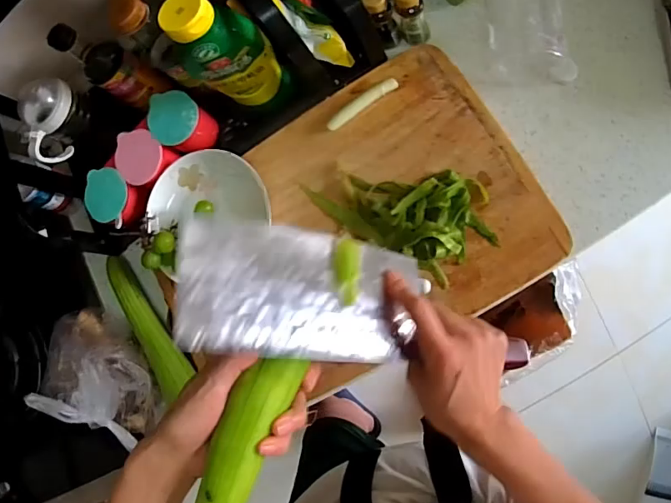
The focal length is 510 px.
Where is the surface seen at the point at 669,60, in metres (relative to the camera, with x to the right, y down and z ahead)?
(0.453, -0.261, 0.547)

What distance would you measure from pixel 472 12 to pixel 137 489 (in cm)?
66.3

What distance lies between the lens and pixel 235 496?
12.72 inches

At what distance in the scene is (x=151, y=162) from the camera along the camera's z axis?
2.143 ft

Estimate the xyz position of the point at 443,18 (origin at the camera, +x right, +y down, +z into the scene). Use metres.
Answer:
(0.152, -0.318, 0.639)

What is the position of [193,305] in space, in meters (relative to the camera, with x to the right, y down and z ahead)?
(-0.088, 0.033, 0.311)

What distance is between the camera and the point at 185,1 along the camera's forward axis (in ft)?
1.50

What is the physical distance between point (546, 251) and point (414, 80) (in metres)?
0.26

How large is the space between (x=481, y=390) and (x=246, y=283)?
0.20 m

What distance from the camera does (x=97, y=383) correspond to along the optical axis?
60.8 centimetres

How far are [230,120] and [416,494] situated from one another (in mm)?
541

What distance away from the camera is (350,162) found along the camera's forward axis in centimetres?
62.5

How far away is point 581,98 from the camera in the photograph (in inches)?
23.40

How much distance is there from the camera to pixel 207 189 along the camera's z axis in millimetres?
663

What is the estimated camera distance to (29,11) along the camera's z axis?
532mm

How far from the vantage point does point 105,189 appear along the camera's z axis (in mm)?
660
